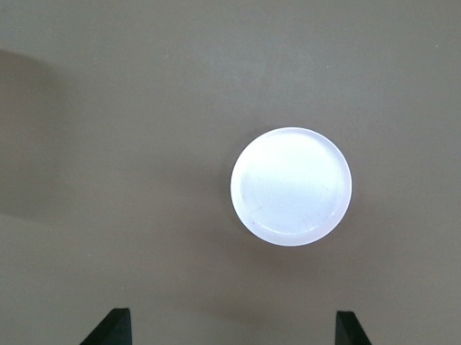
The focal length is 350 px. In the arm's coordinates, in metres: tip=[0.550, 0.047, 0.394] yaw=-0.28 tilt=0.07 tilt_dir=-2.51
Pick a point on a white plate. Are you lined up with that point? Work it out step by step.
White plate: pixel (290, 176)
Going straight down, the gripper lands at: (260, 188)
Error right in the image ≈ 0.047 m
Error up in the image ≈ 0.018 m
Image right, in the arm's axes = (cos(yaw), sin(yaw)) = (cos(-0.28), sin(-0.28)) = (0.961, -0.276)
Image up, in the arm's axes = (-sin(yaw), cos(yaw)) = (0.276, 0.961)
Move = error right · image right + error up · image up = 0.047 · (0.961, -0.276) + 0.018 · (0.276, 0.961) = (0.050, 0.004) m
New position = tip + move = (0.550, 0.047) + (0.050, 0.004) = (0.600, 0.051) m
Length of the move = √(0.050² + 0.004²) = 0.050 m
Lined up (within 0.02 m)? 0.050 ≥ 0.02, so no
